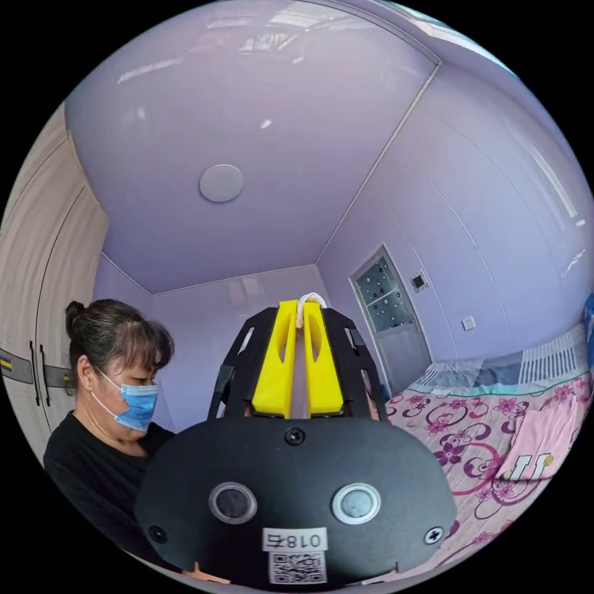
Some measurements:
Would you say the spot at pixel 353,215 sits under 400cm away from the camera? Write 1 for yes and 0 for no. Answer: 1
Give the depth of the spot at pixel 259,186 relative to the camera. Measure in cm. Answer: 130
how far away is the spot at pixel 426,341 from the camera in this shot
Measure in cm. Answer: 124
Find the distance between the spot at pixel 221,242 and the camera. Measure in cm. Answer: 183
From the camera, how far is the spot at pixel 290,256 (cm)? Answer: 252
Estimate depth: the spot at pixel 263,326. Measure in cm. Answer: 9
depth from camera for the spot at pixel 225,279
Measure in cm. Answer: 259
